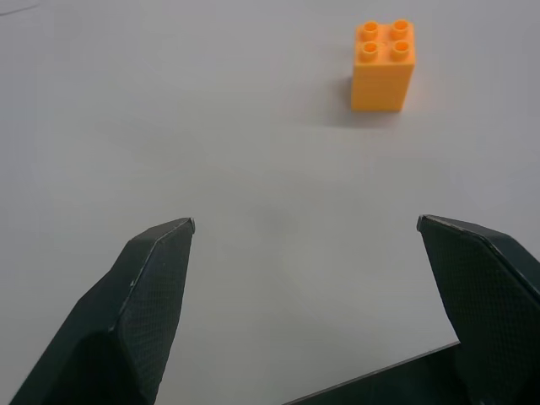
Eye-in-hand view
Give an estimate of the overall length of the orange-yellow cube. 4.6 cm.
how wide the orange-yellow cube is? 3.1 cm.
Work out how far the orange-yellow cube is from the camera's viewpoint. 17.1 cm.
